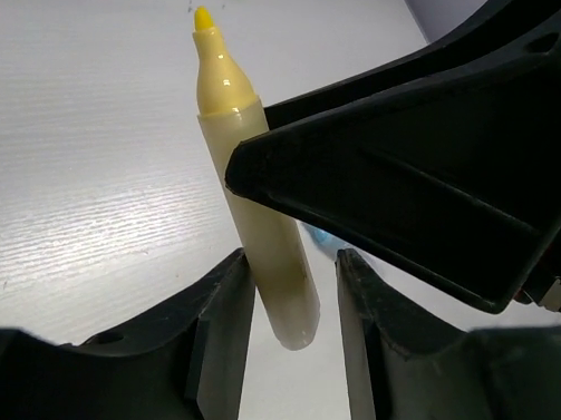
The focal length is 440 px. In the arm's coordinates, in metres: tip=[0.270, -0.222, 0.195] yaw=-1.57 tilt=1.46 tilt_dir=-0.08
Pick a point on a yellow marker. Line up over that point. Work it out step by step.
Yellow marker: at (231, 117)
Going straight down, the gripper lands at: (294, 255)
Error right in the picture: about -0.044 m
Error up in the picture: about 0.014 m
Picture right, in the arm's axes = (cos(yaw), sin(yaw)) = (cos(-1.57), sin(-1.57)) = (0.001, -1.000)
Picture up, in the arm's axes = (-sin(yaw), cos(yaw)) = (1.000, 0.001)
Move = error right * picture right + error up * picture up = -0.044 * (0.001, -1.000) + 0.014 * (1.000, 0.001) = (0.014, 0.044) m
New position = tip + move = (0.270, -0.222) + (0.014, 0.044) = (0.284, -0.178) m
Length of the move = sqrt(0.014^2 + 0.044^2) = 0.046 m
Lined up before the move (within 0.02 m)? 0.046 >= 0.02, so no
